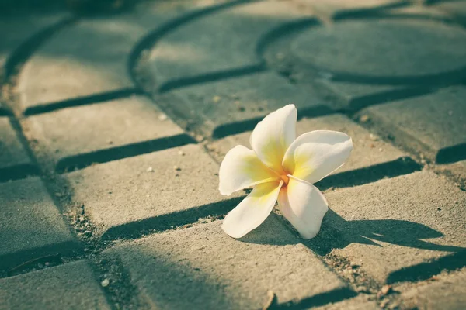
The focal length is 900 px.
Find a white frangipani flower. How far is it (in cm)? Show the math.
Location: (281, 173)
Edges: (222, 227), (335, 131)
Apparent span = √((335 - 222)² + (227 - 131)²) = 148 px
Actual span ≈ 7.2 cm
Depth = focal length × actual span / apparent span = 900 × 7.2 / 148 = 43.8 cm
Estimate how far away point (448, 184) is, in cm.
47.1
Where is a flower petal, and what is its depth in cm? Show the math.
Location: (317, 154)
Edges: (283, 167), (352, 140)
Apparent span = √((352 - 283)² + (167 - 140)²) = 74 px
Actual span ≈ 3.5 cm
Depth = focal length × actual span / apparent span = 900 × 3.5 / 74 = 42.6 cm
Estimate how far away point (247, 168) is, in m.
0.45
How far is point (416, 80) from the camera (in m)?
0.58
